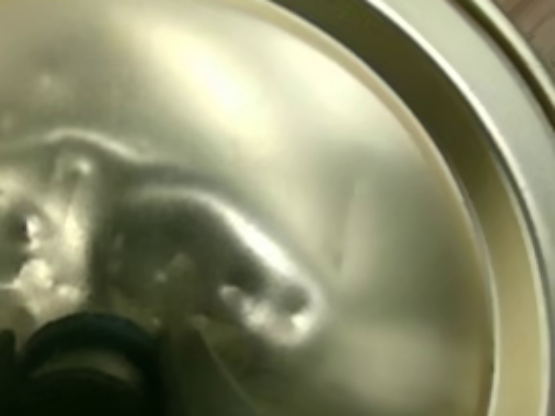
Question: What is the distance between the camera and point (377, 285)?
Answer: Approximately 146 millimeters.

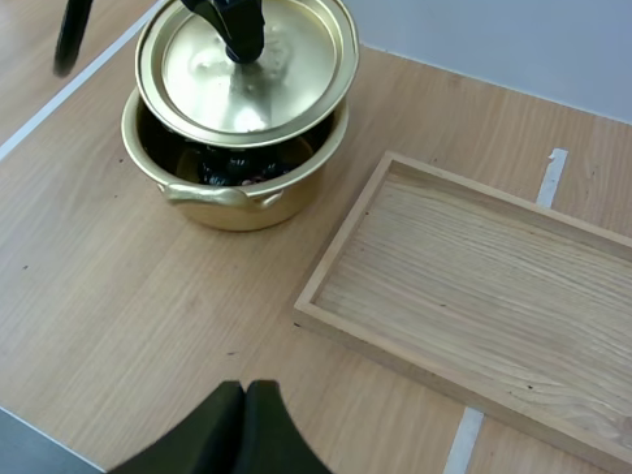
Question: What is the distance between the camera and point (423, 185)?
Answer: Approximately 412 millimeters.

